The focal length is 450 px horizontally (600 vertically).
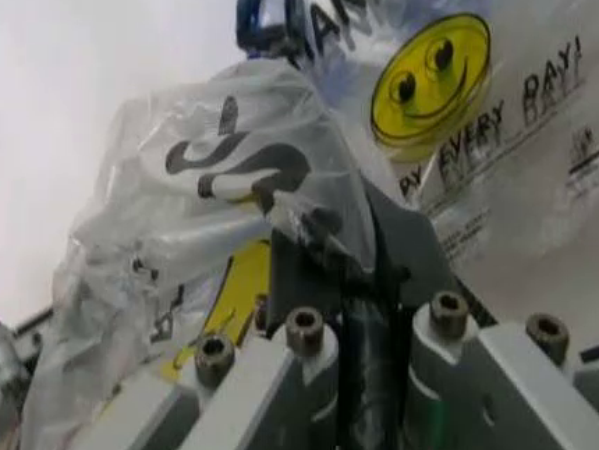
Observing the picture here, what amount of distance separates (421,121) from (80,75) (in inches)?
15.73

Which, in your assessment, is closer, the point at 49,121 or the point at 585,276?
the point at 585,276

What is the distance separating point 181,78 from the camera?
0.501 meters

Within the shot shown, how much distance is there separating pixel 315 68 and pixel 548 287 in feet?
0.993

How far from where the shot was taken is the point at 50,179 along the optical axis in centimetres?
61.1

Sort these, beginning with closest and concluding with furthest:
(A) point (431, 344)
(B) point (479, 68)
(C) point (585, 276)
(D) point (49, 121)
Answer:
1. (A) point (431, 344)
2. (B) point (479, 68)
3. (C) point (585, 276)
4. (D) point (49, 121)

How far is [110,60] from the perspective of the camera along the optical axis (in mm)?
511

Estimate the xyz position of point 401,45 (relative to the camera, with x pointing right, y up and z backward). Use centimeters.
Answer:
(8.6, 11.4, -37.9)

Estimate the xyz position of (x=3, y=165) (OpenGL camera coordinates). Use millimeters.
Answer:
(-419, 63, -624)

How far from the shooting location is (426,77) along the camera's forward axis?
38.0 cm

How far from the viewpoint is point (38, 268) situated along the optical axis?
0.696 metres

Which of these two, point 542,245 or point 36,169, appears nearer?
point 542,245

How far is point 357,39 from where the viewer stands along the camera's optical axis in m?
0.388

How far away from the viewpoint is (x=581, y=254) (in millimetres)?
460

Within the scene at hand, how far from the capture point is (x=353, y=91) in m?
0.403

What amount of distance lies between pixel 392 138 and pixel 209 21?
0.690 feet

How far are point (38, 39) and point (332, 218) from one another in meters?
0.546

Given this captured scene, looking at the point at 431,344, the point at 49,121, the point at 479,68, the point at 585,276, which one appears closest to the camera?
the point at 431,344

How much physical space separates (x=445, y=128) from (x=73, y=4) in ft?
1.349

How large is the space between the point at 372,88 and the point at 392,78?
0.059 ft

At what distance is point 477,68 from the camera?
1.218ft

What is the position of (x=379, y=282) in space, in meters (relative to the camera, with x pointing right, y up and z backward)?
(0.019, -0.010, -0.111)
